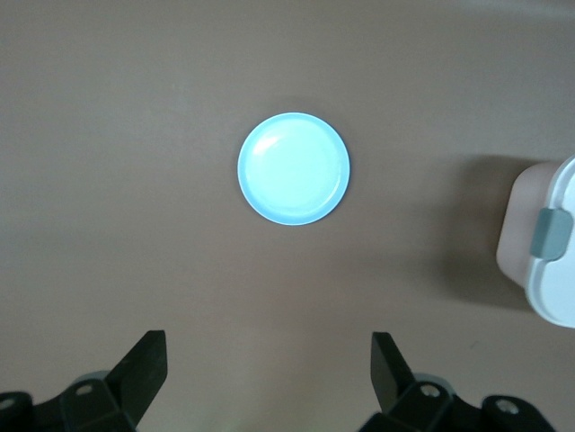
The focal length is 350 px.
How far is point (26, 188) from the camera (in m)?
0.629
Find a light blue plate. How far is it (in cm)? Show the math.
Location: (294, 159)
Edge pixels: (293, 112), (293, 224)
Size in pixels = 224 − 112 = 112 px
True size ≈ 18.5 cm
Depth = focal length × true size / size in pixels = 350 × 18.5 / 112 = 57.8 cm
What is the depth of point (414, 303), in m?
0.622
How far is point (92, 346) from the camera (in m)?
0.672
